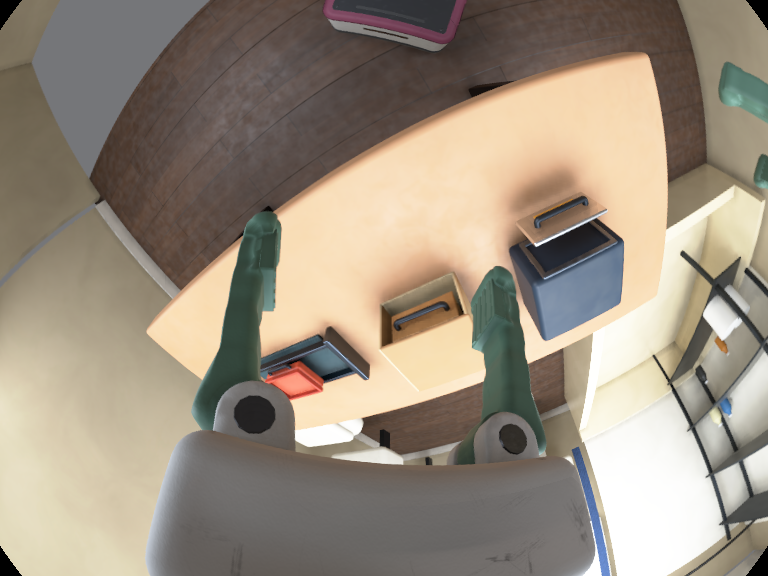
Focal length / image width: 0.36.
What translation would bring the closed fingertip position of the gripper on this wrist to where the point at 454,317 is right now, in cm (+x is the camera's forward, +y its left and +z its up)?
(19.8, -8.6, -4.9)

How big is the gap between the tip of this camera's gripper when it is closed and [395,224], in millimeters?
212

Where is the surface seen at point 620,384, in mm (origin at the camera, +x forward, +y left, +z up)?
(1823, -2197, -897)

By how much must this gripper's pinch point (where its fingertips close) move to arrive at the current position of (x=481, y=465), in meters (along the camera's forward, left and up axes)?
(-0.089, -0.019, -0.048)

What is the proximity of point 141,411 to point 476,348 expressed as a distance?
1.55 meters

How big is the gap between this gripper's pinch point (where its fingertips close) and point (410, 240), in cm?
22.2

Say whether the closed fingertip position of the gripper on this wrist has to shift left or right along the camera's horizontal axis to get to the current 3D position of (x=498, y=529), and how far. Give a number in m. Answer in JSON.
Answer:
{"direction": "right", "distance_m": 0.019}

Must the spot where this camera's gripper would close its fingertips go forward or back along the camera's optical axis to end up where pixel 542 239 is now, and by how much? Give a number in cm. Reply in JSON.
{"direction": "forward", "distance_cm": 12.6}

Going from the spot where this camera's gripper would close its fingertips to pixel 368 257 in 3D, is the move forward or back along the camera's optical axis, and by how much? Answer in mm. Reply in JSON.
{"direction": "forward", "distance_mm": 230}

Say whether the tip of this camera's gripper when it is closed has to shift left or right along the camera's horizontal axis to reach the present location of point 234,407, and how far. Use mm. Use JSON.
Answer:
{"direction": "left", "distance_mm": 33}

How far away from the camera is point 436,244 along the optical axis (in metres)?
0.35

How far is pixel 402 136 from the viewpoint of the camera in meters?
0.28

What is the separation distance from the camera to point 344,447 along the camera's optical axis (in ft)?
7.08

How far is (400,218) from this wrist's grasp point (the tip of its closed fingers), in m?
0.21

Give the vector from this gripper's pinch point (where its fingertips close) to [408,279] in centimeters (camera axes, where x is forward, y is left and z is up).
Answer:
(25.1, -3.4, -0.1)

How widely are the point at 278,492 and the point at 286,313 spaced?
1.378ft

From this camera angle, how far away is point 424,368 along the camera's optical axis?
14.41 inches

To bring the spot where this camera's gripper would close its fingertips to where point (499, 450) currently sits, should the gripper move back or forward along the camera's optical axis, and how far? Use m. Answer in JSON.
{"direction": "back", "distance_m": 0.078}

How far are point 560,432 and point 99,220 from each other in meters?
4.00

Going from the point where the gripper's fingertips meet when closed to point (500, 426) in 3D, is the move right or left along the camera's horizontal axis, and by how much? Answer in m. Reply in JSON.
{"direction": "right", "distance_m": 0.031}
